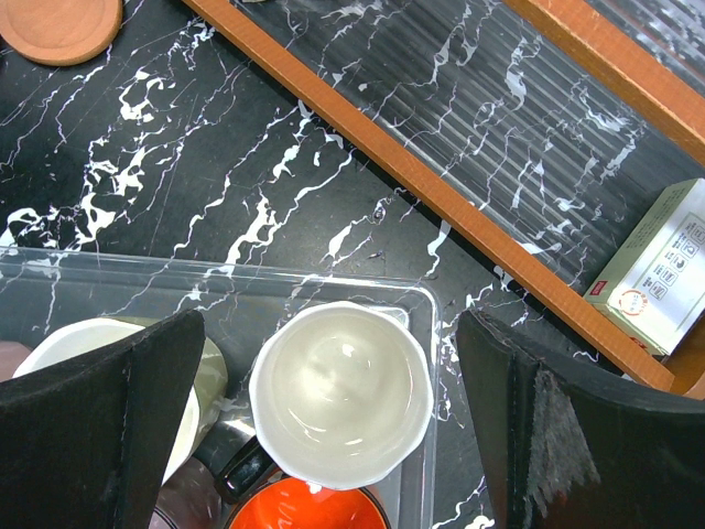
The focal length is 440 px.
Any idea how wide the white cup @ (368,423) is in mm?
about 82mm
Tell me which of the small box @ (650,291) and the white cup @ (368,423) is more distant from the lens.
the small box
